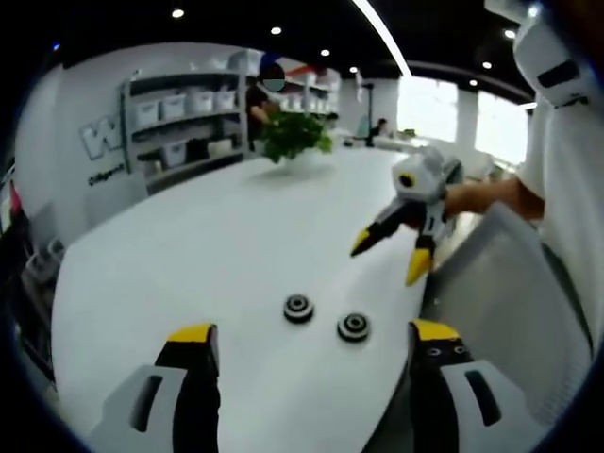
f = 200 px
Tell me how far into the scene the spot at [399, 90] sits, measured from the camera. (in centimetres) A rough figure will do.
376

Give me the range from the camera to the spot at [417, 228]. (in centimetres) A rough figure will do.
30

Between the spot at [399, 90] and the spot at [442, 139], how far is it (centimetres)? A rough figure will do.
164

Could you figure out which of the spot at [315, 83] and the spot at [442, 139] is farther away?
spot at [442, 139]

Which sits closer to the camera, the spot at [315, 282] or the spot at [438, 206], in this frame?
spot at [438, 206]

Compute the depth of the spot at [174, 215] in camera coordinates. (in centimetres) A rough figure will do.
58

